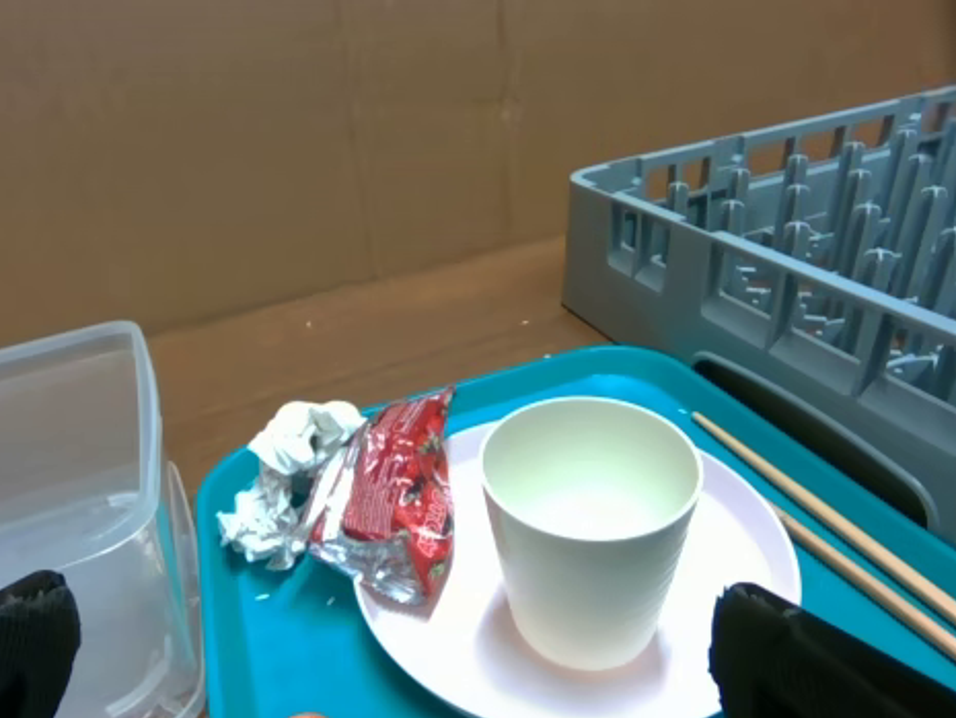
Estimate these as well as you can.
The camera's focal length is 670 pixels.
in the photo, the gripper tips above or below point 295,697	above
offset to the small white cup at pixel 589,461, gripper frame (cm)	right: 7.5 / down: 7.3 / forward: 14.7
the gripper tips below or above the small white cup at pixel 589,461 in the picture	below
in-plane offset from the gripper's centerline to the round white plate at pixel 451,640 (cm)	right: 2.3 / down: 14.8
